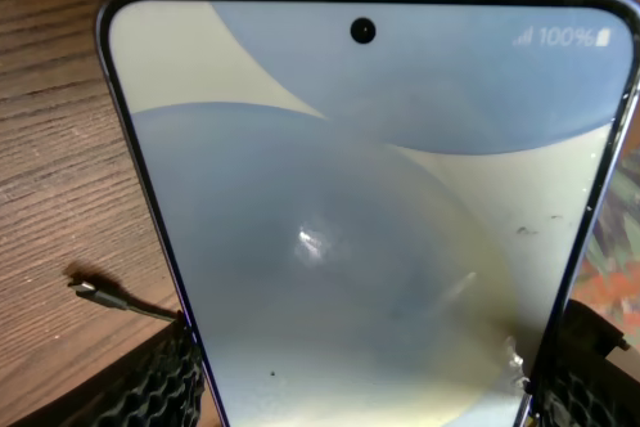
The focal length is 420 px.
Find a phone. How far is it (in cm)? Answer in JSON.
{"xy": [374, 126], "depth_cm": 6.8}
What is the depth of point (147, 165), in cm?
7.1
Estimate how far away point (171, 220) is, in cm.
7.6
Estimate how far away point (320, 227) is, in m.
0.077
